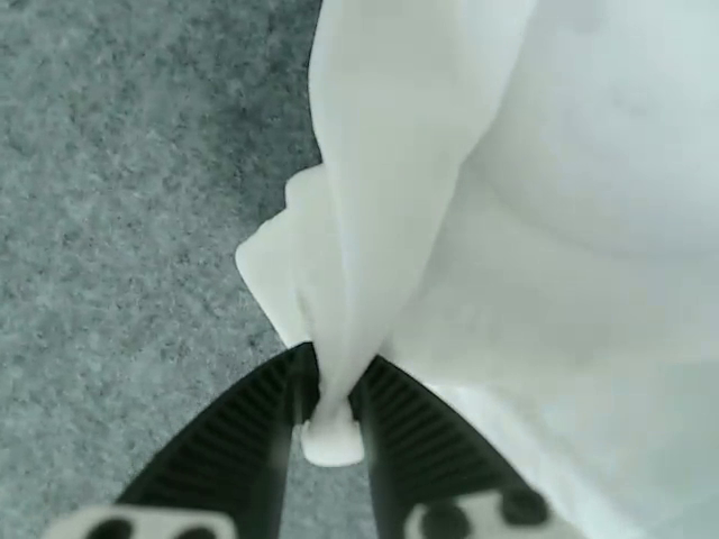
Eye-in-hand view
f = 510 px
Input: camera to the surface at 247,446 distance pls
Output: Around 9.4 cm
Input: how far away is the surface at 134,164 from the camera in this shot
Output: Around 15.5 cm
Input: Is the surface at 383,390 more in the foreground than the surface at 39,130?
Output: Yes
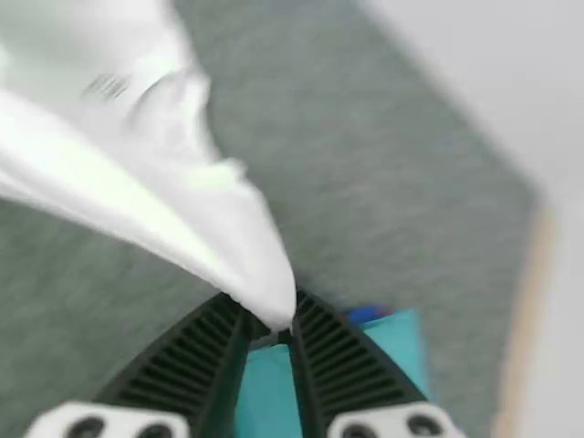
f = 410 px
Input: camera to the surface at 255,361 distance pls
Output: Around 27.2 cm
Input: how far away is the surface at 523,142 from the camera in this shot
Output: Around 51.7 cm
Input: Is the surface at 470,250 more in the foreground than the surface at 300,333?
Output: No
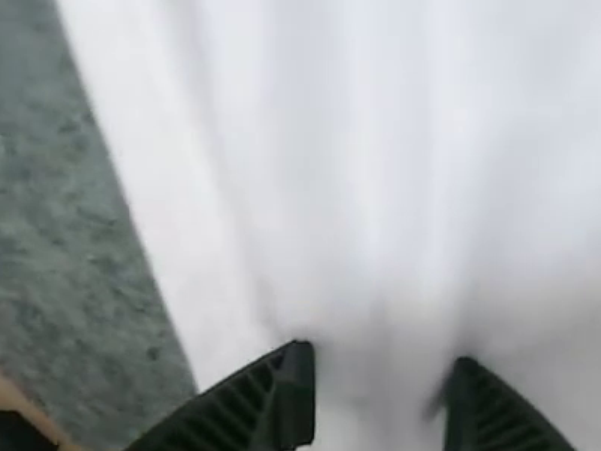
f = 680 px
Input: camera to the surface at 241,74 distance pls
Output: Around 10.2 cm
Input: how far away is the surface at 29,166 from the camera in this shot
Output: Around 11.5 cm
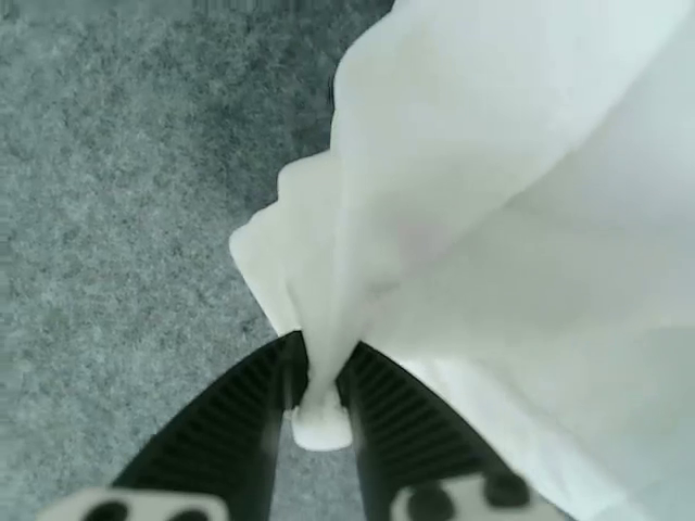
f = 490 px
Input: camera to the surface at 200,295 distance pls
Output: Around 16.6 cm
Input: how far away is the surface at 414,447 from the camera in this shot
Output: Around 9.0 cm
